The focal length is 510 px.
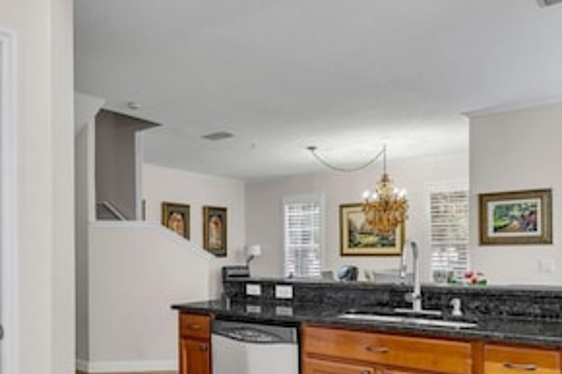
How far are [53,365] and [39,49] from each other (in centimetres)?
133

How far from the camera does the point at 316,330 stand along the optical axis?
259cm

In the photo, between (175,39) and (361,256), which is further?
(361,256)

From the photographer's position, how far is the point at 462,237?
8216 mm

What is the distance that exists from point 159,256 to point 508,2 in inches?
144

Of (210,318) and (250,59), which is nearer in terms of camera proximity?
(210,318)

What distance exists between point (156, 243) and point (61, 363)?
10.4 ft

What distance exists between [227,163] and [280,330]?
20.1ft

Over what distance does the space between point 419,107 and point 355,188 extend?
361 cm

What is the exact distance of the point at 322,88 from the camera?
507cm

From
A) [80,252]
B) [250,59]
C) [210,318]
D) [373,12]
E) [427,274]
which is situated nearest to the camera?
[210,318]

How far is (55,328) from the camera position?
6.63 feet

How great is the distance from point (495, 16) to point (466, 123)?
2909 millimetres

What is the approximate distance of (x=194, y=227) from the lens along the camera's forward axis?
31.2ft

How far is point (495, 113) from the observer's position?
6.04 metres

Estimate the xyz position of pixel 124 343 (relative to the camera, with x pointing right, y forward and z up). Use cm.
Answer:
(-163, 489, -163)

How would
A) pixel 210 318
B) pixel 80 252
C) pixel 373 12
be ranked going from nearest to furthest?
pixel 210 318 → pixel 373 12 → pixel 80 252

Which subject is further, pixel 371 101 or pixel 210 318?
pixel 371 101

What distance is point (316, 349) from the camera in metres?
2.58

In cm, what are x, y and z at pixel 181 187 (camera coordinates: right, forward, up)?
(-192, 933, -3)

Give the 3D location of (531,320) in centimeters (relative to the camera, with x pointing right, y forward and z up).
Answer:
(118, 259, -66)

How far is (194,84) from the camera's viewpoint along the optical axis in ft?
15.5

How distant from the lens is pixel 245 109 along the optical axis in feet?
18.4
